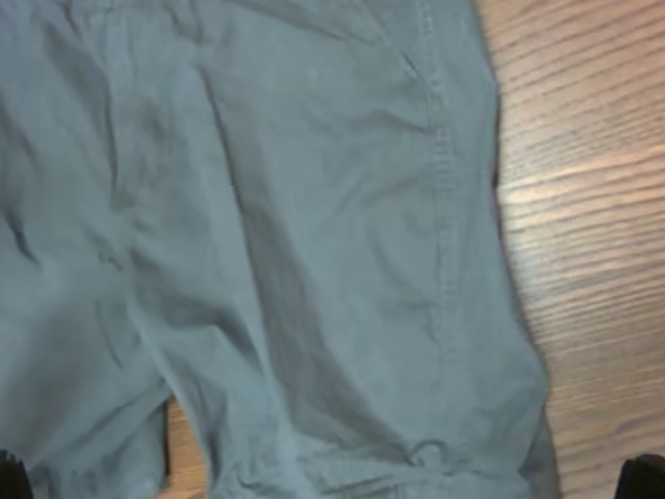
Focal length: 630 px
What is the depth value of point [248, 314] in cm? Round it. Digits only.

45

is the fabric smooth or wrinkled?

it's wrinkled, with several creases and folds.

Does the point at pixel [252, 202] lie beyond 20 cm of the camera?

yes

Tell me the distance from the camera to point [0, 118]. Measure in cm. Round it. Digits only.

55

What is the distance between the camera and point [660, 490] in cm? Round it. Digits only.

8

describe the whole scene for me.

a greyish garment with two legs, probably shorts or pants, is spread on a brown wood-grain surface and runs out of the frame. bare wood shows along the right side and in the gap between the legs. dark gripper tips peek in at the bottom left and bottom right corners.

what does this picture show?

a pair of grey shorts or pants laid out on a wooden surface, seen from above.

